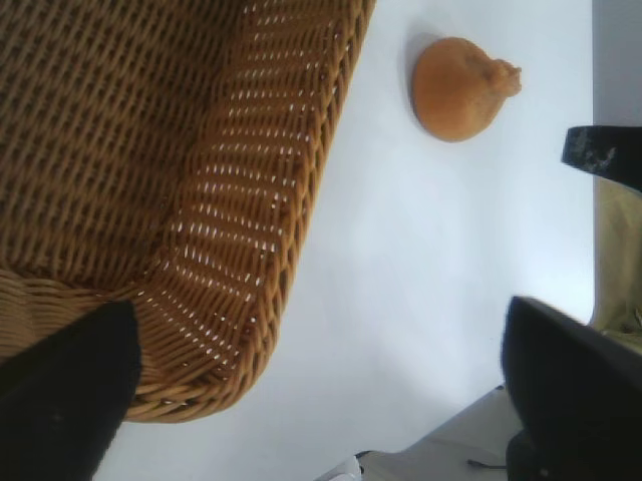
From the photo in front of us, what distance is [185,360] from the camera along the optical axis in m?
0.22

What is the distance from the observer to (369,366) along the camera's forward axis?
1.366 feet

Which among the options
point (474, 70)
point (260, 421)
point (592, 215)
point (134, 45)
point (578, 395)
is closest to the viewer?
point (578, 395)

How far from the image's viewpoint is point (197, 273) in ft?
0.85

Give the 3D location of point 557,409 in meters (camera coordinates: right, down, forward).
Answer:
(0.045, 0.035, 0.101)

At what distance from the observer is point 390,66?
407 mm

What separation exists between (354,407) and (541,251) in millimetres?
307

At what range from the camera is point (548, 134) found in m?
0.58

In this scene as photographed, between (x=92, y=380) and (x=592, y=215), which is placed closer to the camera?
(x=92, y=380)

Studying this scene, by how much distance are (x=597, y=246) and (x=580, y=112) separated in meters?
0.18

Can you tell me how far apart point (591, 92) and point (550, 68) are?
104 millimetres

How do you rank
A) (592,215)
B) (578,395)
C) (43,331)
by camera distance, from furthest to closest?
(592,215)
(43,331)
(578,395)

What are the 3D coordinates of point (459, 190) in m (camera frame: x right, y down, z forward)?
(0.123, -0.034, 0.480)

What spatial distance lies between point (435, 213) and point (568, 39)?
0.30 m

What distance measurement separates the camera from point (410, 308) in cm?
44.7

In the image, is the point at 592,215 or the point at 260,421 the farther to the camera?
the point at 592,215

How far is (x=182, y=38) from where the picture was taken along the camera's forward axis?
0.28m

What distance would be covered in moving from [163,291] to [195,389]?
7.2 centimetres

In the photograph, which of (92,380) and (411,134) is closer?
(92,380)

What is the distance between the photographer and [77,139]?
0.25 metres

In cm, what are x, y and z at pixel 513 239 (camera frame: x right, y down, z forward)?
(19.6, 1.4, 54.8)

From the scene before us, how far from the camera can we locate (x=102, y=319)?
107 millimetres

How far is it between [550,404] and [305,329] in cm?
27.5
